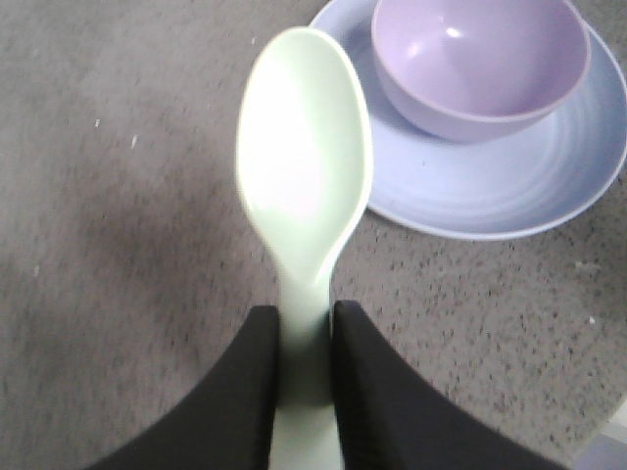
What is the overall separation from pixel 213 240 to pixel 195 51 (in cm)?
15.9

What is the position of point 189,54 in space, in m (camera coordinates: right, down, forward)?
(-0.084, -0.123, 0.371)

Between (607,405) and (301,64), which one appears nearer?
(301,64)

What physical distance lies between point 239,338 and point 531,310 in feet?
0.77

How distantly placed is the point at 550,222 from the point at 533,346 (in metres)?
0.07

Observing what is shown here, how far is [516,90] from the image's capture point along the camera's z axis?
0.33m

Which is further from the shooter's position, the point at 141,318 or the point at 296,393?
the point at 141,318

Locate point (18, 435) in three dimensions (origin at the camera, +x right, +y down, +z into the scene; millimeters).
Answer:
(-152, 118, 263)

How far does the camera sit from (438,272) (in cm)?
29.0

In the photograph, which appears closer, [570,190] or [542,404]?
[542,404]

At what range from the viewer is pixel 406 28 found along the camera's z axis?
35.2 cm

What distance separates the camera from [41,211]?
0.32 metres

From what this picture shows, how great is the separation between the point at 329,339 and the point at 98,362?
0.21 meters

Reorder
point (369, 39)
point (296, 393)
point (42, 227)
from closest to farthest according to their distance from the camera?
1. point (296, 393)
2. point (42, 227)
3. point (369, 39)

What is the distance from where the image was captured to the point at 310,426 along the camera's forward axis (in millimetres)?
109

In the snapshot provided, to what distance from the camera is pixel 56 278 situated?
300 mm

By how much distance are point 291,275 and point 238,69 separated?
0.915ft

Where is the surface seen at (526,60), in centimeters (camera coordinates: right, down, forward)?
(15.7, -10.8, 33.8)

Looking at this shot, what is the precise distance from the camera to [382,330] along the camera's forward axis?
278 mm

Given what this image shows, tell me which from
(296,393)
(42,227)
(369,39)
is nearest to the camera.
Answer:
(296,393)

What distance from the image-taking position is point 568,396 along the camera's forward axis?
10.27 inches

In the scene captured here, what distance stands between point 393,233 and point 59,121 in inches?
9.79

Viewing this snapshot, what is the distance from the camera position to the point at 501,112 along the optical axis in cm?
32.5
